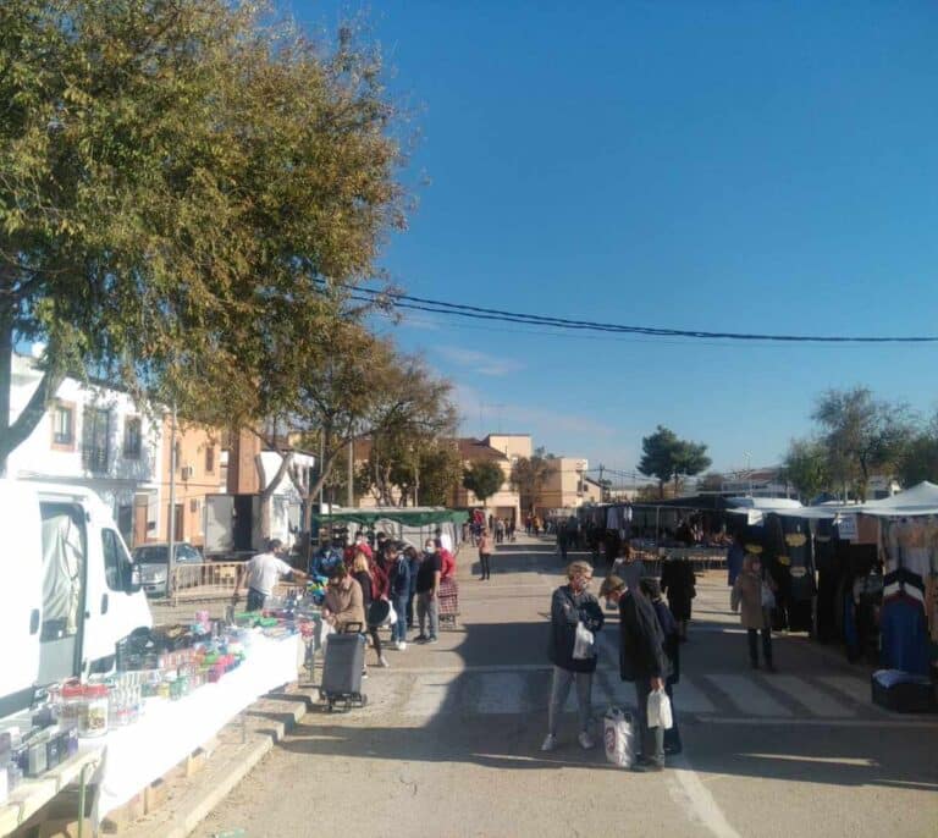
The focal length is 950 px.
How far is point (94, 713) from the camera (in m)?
5.812
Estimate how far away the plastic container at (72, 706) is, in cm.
577.3
